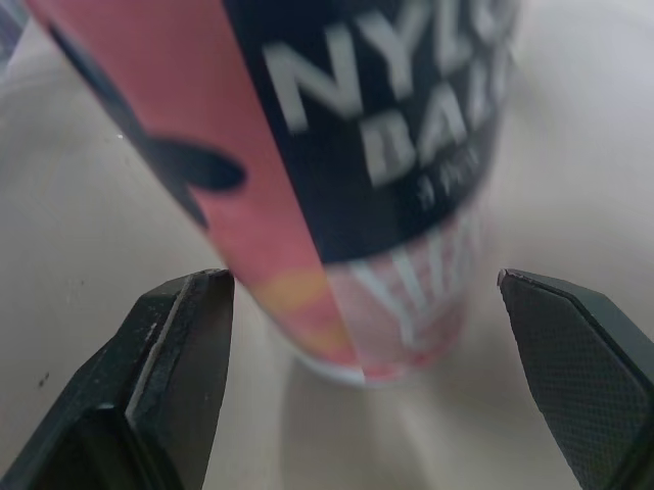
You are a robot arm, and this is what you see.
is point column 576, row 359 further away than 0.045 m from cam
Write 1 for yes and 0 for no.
1
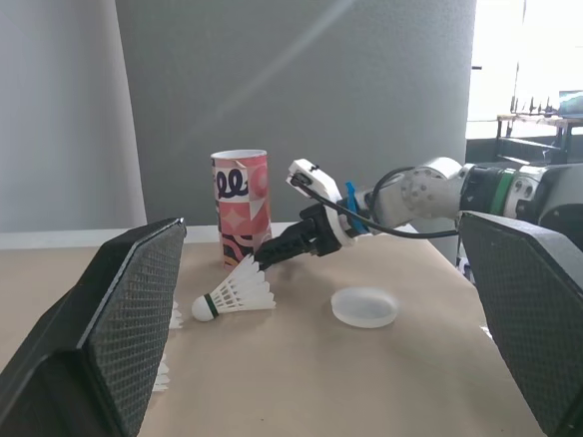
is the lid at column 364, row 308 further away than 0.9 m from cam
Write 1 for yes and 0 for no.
0
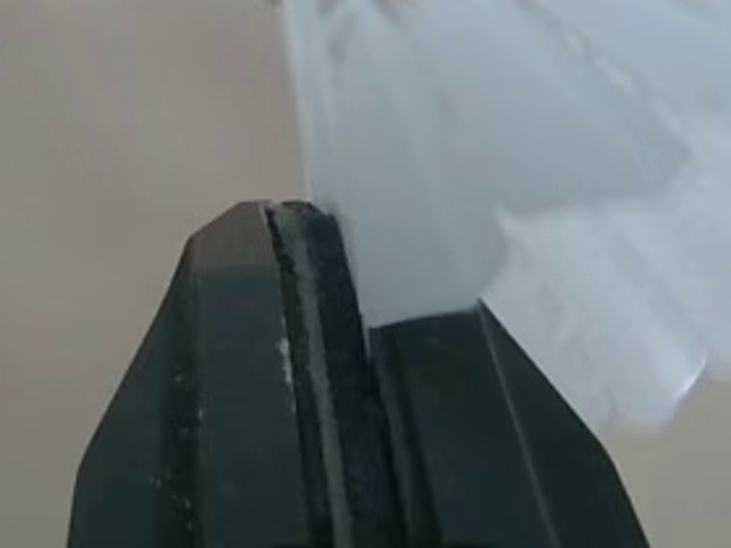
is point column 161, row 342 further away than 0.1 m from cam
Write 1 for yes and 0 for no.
0
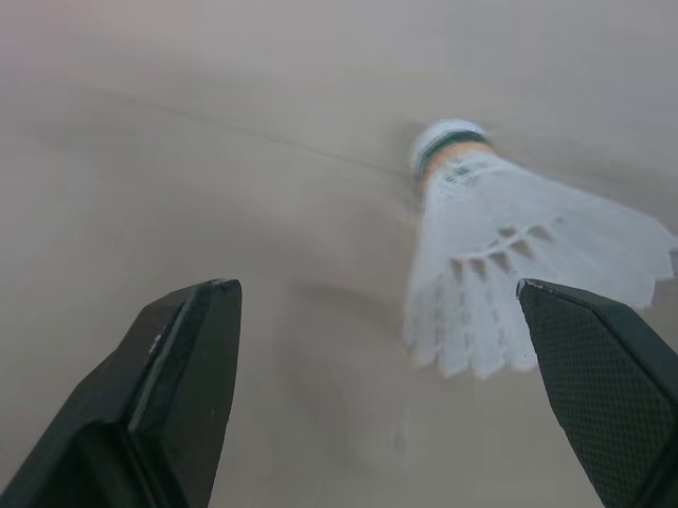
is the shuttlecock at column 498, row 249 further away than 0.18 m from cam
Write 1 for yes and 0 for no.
0
